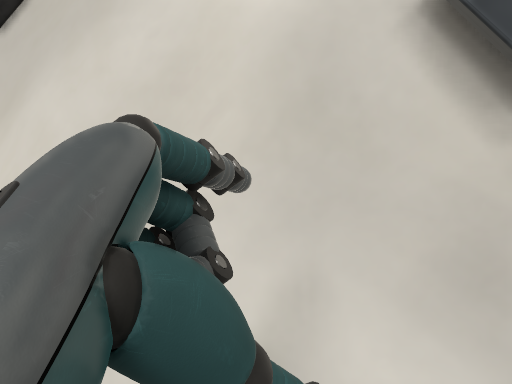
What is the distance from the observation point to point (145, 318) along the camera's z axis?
9.4cm

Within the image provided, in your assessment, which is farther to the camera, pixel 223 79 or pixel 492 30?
pixel 223 79

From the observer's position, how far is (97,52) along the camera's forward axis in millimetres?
667

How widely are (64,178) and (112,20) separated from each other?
0.645m

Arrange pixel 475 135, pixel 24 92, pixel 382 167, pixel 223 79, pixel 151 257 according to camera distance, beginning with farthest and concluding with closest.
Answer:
pixel 24 92
pixel 223 79
pixel 382 167
pixel 475 135
pixel 151 257

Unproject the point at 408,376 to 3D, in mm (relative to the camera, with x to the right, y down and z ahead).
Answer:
(90, 109, 272)

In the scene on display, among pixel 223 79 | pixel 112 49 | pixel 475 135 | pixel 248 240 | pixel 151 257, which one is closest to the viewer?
pixel 151 257

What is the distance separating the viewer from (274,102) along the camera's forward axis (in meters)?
0.418

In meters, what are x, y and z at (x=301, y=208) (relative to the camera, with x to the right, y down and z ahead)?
(0.036, 0.013, 0.359)

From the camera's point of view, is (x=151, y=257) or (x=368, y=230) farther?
(x=368, y=230)

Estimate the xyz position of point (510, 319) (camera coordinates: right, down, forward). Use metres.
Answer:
(0.140, 0.070, 0.252)

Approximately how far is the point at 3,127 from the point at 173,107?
17.05 inches

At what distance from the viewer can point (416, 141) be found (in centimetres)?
32.2

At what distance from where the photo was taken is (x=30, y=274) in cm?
8.0

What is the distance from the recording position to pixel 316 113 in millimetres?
384

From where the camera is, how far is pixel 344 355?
299 mm

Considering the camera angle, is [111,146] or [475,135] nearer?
[111,146]

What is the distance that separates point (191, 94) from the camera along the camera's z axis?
49.6 centimetres

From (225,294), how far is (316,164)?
0.265 m

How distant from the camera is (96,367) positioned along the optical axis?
83mm

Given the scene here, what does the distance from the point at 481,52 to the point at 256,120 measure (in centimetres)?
19.1

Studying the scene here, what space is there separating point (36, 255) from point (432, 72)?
316mm

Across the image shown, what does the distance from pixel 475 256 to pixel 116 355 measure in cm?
23.9
